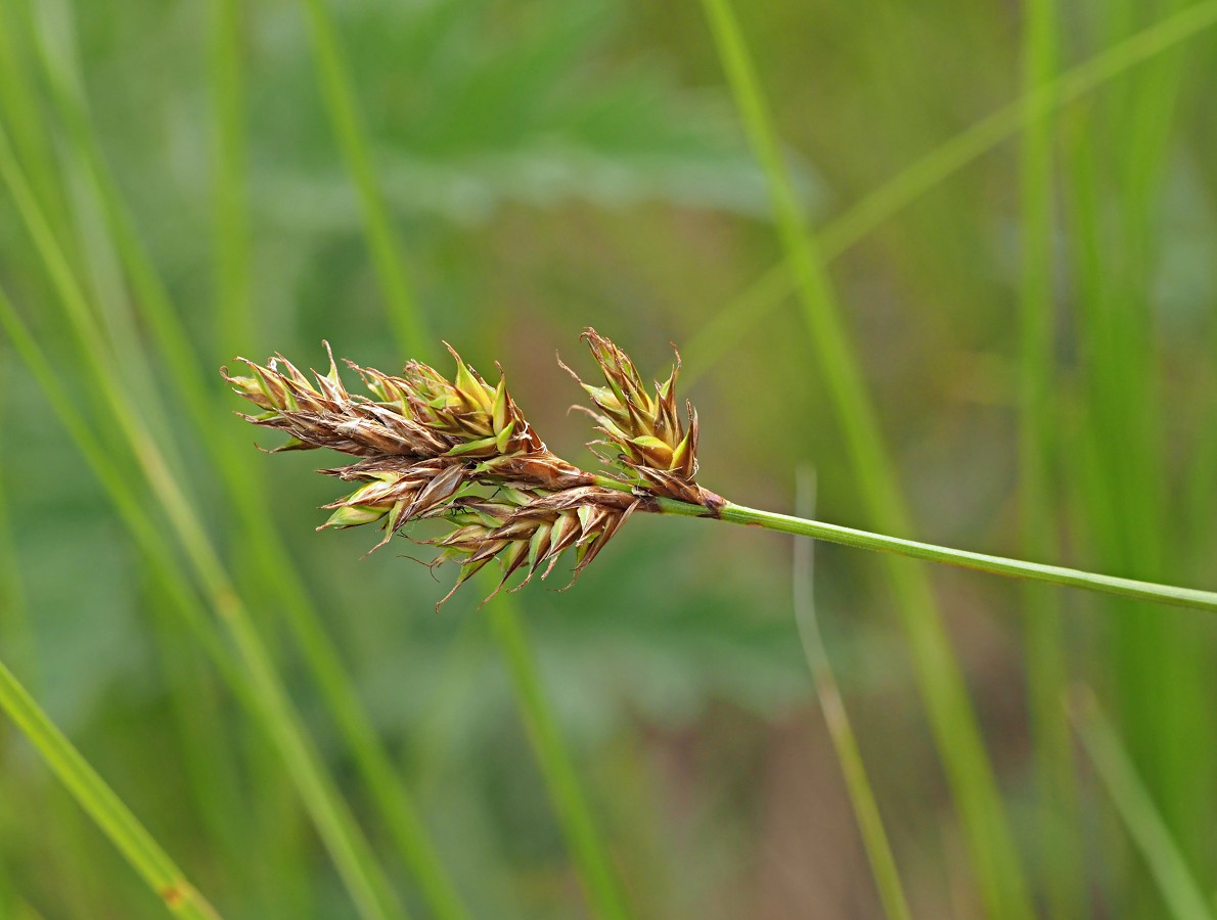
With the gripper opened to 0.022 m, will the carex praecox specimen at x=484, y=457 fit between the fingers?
Yep.

